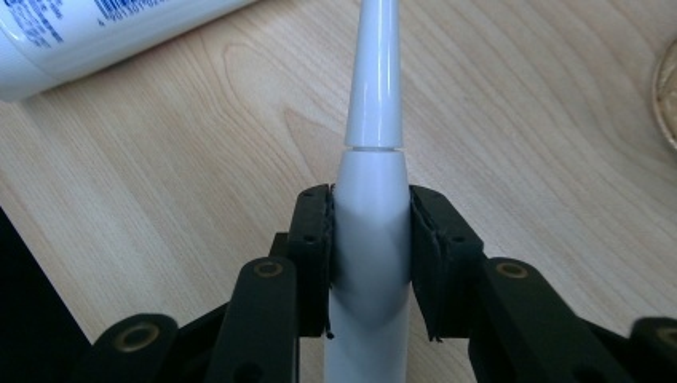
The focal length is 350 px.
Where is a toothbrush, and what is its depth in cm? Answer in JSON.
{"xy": [364, 351], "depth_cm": 9.5}
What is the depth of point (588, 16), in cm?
14.5
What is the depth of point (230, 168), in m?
0.151
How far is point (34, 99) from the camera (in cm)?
16.3
